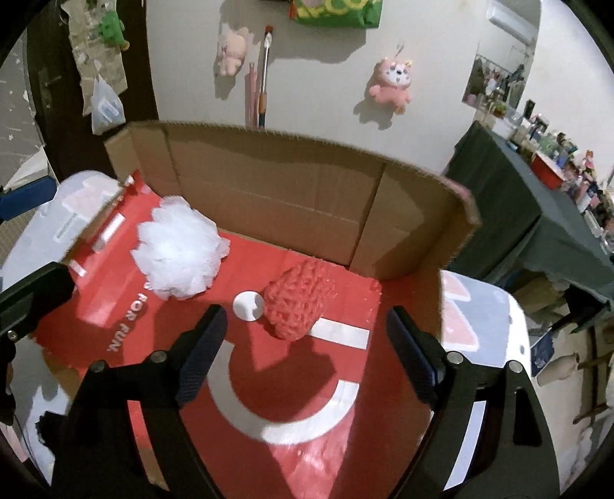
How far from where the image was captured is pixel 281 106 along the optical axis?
3.448ft

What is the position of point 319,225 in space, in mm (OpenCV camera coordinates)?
(14, -18, 225)

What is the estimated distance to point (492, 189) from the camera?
0.623 m

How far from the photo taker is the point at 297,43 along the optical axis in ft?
2.543

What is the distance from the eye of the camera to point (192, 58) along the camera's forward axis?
894 millimetres

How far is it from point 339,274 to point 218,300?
5.16 inches

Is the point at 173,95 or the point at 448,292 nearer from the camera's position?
the point at 448,292

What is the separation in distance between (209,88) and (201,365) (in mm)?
1419

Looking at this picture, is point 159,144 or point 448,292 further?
point 448,292

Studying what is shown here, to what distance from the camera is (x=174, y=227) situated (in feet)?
0.634

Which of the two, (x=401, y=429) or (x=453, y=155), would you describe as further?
(x=453, y=155)

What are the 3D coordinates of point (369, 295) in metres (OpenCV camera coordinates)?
(0.069, 0.054, 0.242)

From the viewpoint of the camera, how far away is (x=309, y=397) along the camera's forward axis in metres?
0.175

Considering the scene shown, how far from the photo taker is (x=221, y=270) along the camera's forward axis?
24.5cm

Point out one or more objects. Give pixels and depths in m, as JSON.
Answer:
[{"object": "cardboard box", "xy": [269, 192], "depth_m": 0.215}]

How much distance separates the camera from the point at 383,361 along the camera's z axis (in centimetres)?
19.0

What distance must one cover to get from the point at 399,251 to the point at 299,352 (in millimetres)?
132

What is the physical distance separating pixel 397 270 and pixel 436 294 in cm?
7.0
